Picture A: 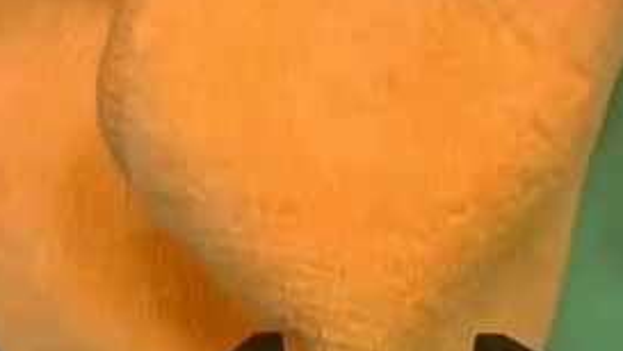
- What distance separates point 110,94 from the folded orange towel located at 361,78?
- 0.039 meters
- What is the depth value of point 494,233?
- 0.117 meters
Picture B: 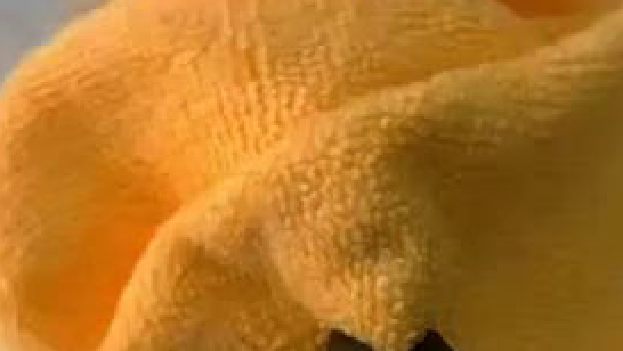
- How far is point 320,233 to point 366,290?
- 0.010 meters
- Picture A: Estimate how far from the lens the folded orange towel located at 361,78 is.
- 0.118 meters
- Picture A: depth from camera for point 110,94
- 0.117 meters
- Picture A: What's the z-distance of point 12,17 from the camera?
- 0.151 meters
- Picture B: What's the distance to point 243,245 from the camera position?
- 0.102 meters
